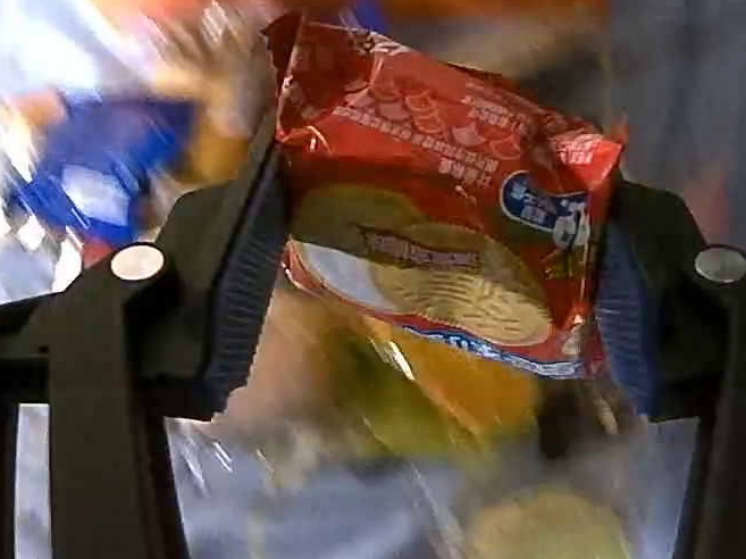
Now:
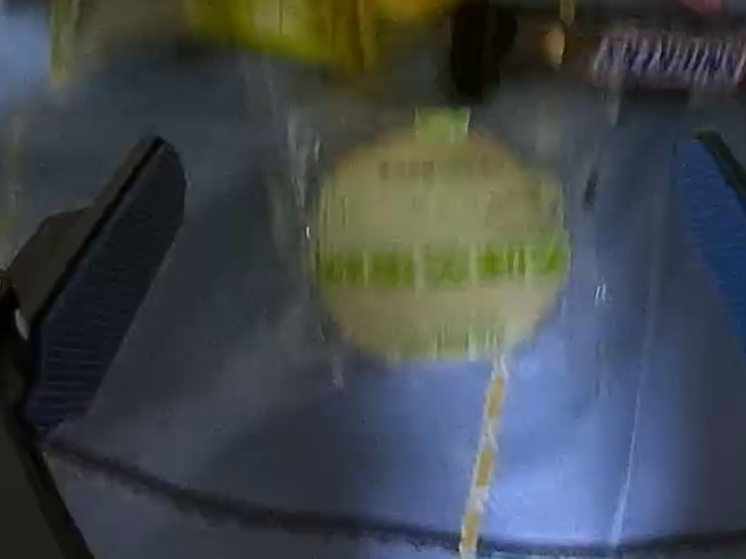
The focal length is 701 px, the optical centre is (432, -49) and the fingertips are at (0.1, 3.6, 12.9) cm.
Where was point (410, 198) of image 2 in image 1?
[521, 544]
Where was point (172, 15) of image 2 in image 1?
[342, 447]
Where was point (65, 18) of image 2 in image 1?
[270, 460]
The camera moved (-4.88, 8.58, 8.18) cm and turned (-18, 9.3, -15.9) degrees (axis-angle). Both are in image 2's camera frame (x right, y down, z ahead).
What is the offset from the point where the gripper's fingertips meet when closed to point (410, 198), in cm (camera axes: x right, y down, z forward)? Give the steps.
Same point in image 1: (521, 544)
Lens distortion: too large to triangulate
Depth by eye: about 18.5 cm
Right of the camera: about -0.6 cm
Down from the camera: about 6.8 cm
Offset = (right, down, depth) - fingertips = (-0.6, 6.8, 18.5) - (0.1, 3.6, 12.9) = (-0.7, 3.2, 5.6) cm
If I closed now, would that point be between the fingertips? no
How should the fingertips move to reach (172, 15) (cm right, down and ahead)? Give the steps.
Same point in image 1: (342, 447)
Lens distortion: too large to triangulate
Depth by eye: about 18.7 cm
Right of the camera: about -7.3 cm
Down from the camera: about 1.8 cm
Offset = (right, down, depth) - fingertips = (-7.3, 1.8, 18.7) - (0.1, 3.6, 12.9) = (-7.4, -1.8, 5.8) cm
If I closed now, would that point be between the fingertips? no
